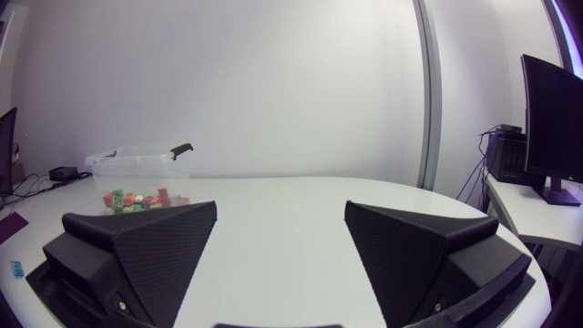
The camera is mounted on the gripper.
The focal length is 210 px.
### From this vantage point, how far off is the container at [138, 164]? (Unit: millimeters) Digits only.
353

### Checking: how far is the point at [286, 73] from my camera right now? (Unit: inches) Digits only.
29.4

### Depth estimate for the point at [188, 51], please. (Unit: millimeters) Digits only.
703

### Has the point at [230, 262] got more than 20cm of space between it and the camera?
yes

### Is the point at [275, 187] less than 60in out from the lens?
yes

